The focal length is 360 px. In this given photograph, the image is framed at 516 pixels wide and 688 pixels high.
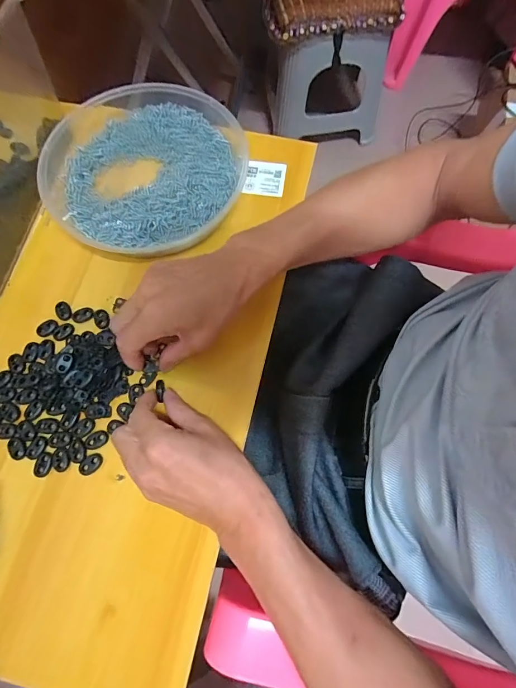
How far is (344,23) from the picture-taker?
779mm

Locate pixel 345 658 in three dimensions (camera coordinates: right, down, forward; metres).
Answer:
(0.060, 0.216, 0.245)

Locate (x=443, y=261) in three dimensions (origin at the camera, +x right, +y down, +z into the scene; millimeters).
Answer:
(222, -99, 427)

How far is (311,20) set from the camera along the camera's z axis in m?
0.77

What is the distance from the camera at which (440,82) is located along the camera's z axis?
1.17 m

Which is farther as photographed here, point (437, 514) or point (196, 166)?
point (196, 166)

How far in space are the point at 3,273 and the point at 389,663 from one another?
49.5cm

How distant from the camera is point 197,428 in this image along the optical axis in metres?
0.30

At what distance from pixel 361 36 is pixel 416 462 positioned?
37.12 inches

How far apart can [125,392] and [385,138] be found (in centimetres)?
108.6

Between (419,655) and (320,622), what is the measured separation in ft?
0.26

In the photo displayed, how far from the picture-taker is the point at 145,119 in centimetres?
43.6

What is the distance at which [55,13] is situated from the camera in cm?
77.5

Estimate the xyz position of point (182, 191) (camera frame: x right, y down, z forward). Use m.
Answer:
(-0.086, -0.174, 0.406)

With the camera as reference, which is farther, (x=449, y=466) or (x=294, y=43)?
(x=294, y=43)

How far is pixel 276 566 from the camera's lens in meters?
0.26

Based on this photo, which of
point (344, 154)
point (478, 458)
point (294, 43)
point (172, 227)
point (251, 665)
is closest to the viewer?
point (478, 458)

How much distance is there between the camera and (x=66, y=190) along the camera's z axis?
1.353ft

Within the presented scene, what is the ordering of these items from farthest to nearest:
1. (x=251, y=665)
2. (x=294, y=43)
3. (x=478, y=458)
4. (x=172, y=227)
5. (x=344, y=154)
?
(x=344, y=154) > (x=294, y=43) > (x=172, y=227) > (x=251, y=665) > (x=478, y=458)

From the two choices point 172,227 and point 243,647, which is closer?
point 243,647

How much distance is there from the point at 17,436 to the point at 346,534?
324 millimetres

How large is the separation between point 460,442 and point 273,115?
106.4 centimetres

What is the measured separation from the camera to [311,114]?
987 millimetres
